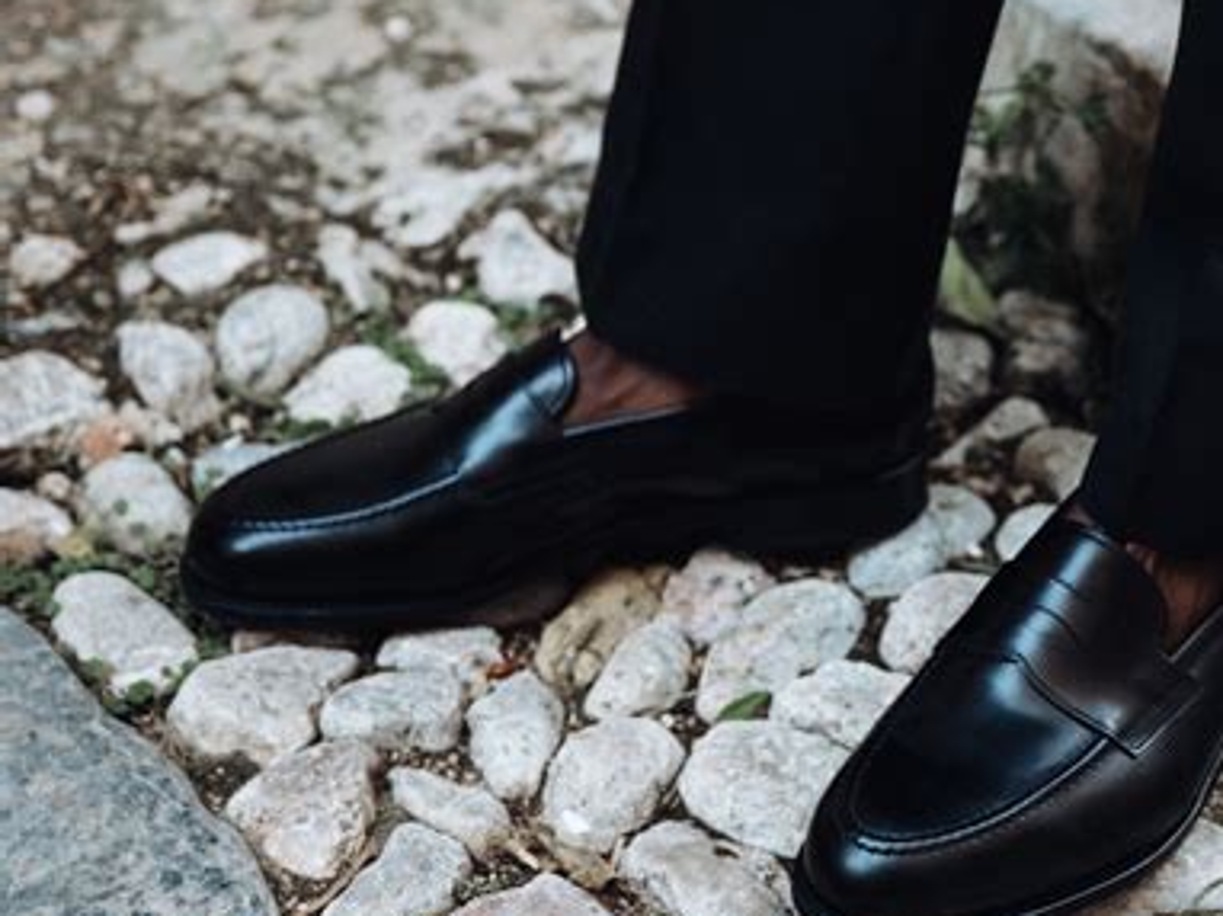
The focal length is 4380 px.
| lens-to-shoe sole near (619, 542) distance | 1.7 m |
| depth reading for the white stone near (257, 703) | 1.7 m |
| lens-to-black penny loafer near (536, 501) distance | 1.7 m |
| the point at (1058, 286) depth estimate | 1.9 m |
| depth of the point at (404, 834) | 1.6 m |
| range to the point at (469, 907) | 1.6 m |
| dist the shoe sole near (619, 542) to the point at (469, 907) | 0.2 m |
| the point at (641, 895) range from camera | 1.6 m |
